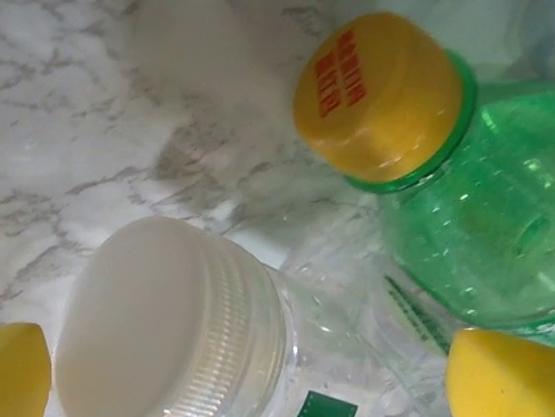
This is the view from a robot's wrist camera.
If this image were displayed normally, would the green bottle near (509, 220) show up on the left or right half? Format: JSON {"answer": "right"}
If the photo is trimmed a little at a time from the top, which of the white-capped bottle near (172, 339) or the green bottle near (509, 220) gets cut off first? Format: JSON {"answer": "the green bottle"}
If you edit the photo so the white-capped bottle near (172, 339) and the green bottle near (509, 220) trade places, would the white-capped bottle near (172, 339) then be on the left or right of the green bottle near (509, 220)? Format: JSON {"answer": "right"}
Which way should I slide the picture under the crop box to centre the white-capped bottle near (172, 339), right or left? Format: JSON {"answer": "right"}
